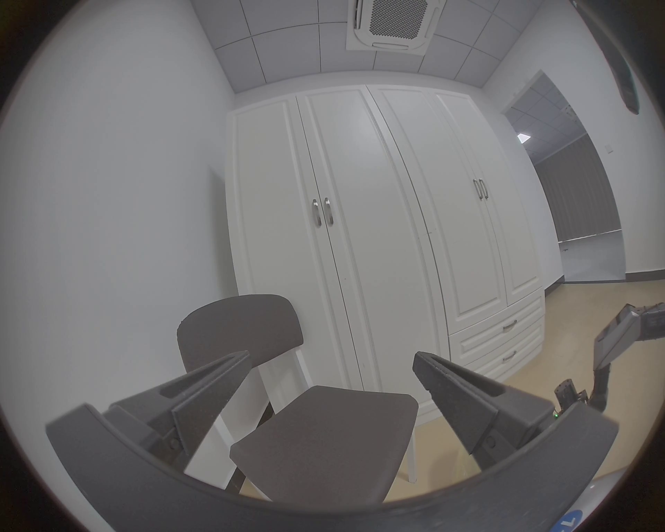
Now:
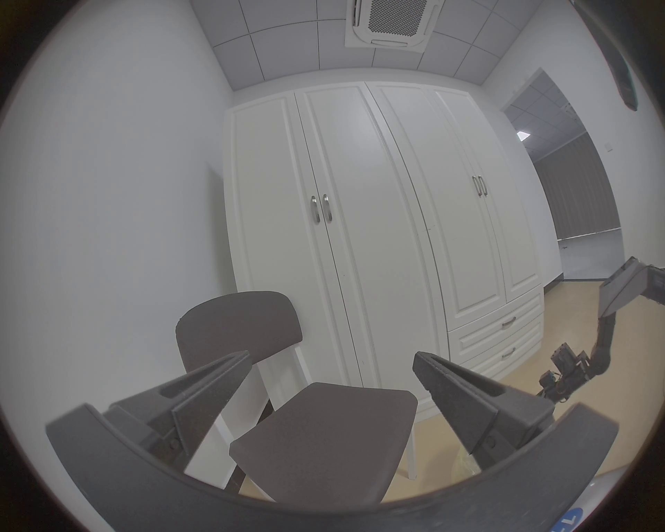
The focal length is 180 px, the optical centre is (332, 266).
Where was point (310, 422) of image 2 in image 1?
[311, 425]
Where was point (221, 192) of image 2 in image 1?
[222, 194]
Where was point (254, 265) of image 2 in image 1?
[255, 268]
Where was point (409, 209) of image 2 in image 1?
[410, 212]
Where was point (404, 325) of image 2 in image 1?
[405, 329]
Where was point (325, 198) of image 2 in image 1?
[327, 202]
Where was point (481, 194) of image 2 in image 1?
[482, 198]
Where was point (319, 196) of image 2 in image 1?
[321, 199]
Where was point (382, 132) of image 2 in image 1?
[383, 135]
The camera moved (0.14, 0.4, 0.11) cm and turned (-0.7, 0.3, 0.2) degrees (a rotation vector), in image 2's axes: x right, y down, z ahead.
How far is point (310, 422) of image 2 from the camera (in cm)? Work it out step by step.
Same point in image 1: (311, 425)
Lens distortion: too large to triangulate
Depth ≈ 36.6 cm
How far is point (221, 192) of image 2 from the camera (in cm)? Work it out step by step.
Same point in image 1: (222, 194)
Lens distortion: too large to triangulate
Depth ≈ 99.1 cm
